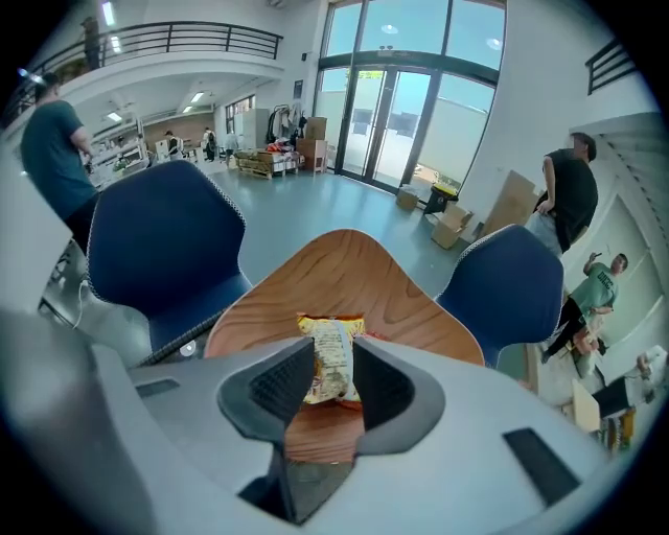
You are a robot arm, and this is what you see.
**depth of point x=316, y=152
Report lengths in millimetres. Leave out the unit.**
2936

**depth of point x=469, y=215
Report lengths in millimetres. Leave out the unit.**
1803

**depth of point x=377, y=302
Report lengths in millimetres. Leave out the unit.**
217

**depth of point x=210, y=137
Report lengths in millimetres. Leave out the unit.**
3562

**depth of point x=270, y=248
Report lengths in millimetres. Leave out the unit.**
1448

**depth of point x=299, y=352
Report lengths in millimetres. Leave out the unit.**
89

